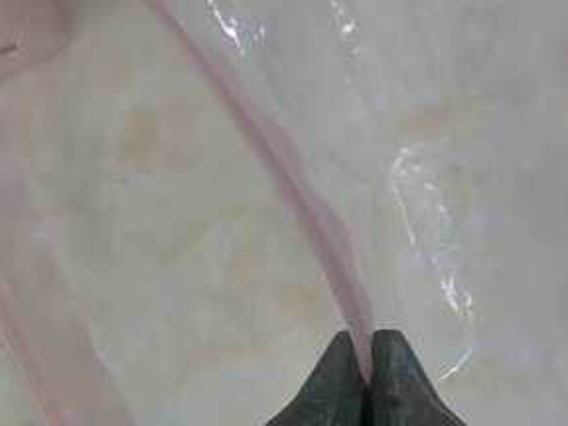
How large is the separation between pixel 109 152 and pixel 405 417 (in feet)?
0.79

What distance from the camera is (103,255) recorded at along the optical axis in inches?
12.68

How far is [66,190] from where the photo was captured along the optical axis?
1.074 feet

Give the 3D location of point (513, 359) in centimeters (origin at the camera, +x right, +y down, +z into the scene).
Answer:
(8.0, 5.1, 29.0)

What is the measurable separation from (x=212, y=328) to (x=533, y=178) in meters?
0.13

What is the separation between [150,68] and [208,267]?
0.08 metres

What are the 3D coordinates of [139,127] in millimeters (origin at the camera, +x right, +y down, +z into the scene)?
(-52, -31, 324)

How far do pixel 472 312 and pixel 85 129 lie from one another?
0.16 m

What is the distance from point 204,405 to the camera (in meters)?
0.31

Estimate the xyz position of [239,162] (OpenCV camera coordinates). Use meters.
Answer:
(-0.015, -0.018, 0.315)

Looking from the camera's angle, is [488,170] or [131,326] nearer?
[488,170]

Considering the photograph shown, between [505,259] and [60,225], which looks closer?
[505,259]

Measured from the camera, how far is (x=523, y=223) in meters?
0.29

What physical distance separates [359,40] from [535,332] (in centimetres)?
12.2

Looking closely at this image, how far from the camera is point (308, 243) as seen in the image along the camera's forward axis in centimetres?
30.6

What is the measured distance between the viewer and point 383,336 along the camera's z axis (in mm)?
137

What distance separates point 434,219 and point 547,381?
0.226ft

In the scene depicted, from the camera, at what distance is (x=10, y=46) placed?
0.31 meters

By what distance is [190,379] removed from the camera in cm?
31.2

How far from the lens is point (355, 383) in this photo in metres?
0.12

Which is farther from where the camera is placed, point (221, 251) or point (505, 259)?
point (221, 251)
